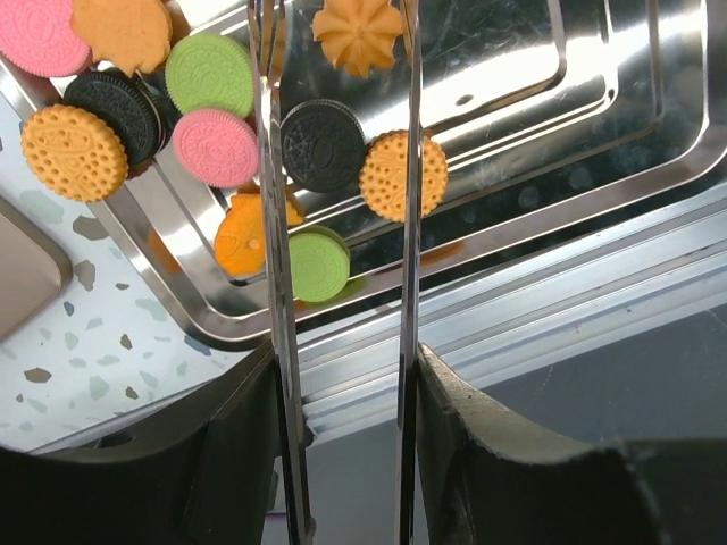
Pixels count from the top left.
From the camera's point of view, which way should the gripper move to get away from the round orange cookie at pixel (74,153), left or right?
Answer: Right.
A tool is carried from the orange star-shaped cookie at pixel (357,33) straight over to the round orange cookie at pixel (74,153). Does it head right or left in the picture?
Answer: Left.
